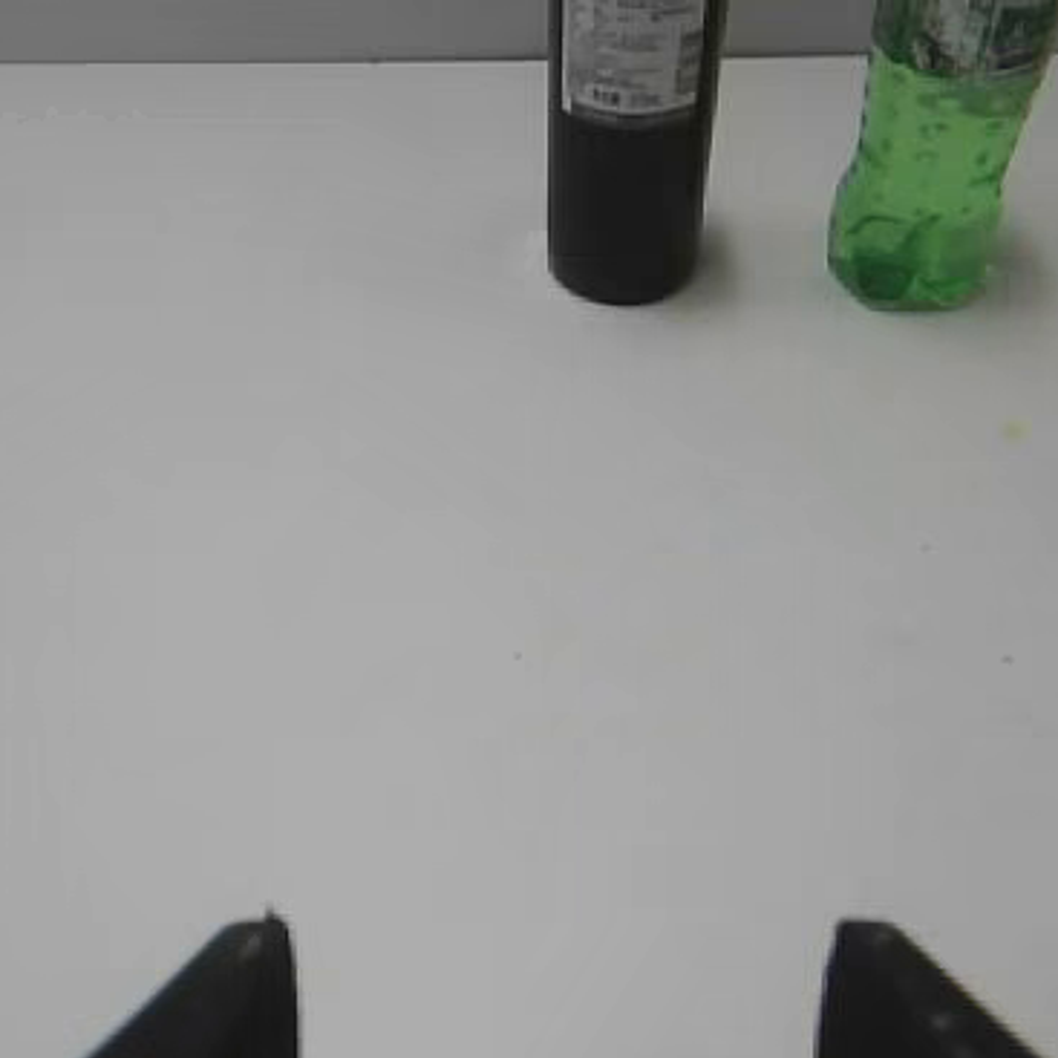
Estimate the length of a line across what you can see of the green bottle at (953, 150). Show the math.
Real span ≈ 5.0 cm
Edges: (863, 131), (1006, 162)
Span in pixels = √((1006 - 863)² + (162 - 131)²) = 146 px
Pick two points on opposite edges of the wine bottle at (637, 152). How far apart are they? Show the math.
Real span ≈ 5.5 cm
Edges: (552, 151), (708, 153)
Span in pixels = √((708 - 552)² + (153 - 151)²) = 156 px
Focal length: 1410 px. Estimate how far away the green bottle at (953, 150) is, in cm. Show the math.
Distance from the camera = focal length · real span / span in pixels = 1410 · 5.0 / 146 = 48.3 cm
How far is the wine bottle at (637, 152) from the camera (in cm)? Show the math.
Distance from the camera = focal length · real span / span in pixels = 1410 · 5.5 / 156 = 49.7 cm
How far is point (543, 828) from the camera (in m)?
0.384
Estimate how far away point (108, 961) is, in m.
0.357
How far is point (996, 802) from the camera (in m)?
0.392
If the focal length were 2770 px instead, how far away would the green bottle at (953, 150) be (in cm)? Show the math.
Distance from the camera = focal length · real span / span in pixels = 2770 · 5.0 / 146 = 94.9 cm
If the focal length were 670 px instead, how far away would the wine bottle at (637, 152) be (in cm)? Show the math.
Distance from the camera = focal length · real span / span in pixels = 670 · 5.5 / 156 = 23.6 cm
